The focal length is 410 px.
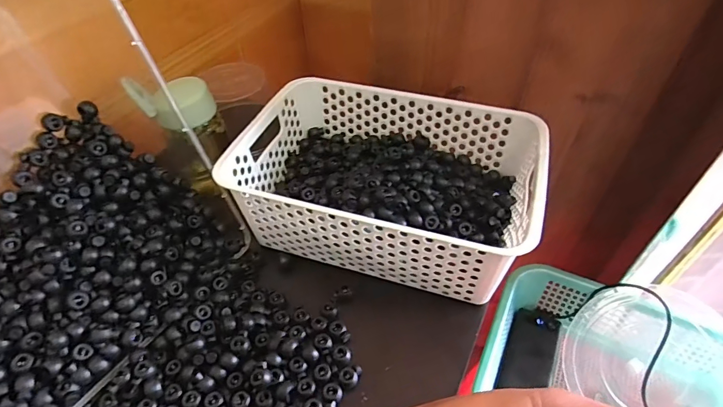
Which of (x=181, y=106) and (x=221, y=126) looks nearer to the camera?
(x=181, y=106)

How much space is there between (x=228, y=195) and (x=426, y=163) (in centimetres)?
22.2

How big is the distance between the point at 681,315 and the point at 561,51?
43.6cm

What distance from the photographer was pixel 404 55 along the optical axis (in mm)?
564

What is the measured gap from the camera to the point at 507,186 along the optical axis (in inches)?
19.32

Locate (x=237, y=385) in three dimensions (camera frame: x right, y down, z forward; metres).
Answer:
(-0.110, 0.162, 0.364)

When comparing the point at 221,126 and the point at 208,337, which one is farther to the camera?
the point at 221,126

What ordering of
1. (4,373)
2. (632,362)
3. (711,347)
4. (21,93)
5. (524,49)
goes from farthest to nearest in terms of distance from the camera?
(632,362) > (711,347) > (524,49) > (21,93) > (4,373)

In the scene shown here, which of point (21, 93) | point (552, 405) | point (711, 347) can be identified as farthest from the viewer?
point (711, 347)

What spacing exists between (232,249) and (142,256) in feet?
0.28

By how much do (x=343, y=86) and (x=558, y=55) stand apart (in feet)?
0.91

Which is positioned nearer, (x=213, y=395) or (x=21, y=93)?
(x=213, y=395)

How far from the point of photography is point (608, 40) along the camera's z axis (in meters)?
0.50

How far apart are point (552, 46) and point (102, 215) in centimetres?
54.6

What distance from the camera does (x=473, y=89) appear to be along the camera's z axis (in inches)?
22.63

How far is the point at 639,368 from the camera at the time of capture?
2.100ft

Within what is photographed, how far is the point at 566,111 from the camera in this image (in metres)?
0.59

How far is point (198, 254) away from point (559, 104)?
20.10 inches

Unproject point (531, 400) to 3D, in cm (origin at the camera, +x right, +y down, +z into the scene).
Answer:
(12.4, 14.4, 29.3)

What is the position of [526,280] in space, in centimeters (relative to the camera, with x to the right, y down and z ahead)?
(27.8, 12.9, 68.1)

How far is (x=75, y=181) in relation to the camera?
0.41m

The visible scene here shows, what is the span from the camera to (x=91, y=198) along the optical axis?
41.1cm

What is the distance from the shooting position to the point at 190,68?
64.5cm
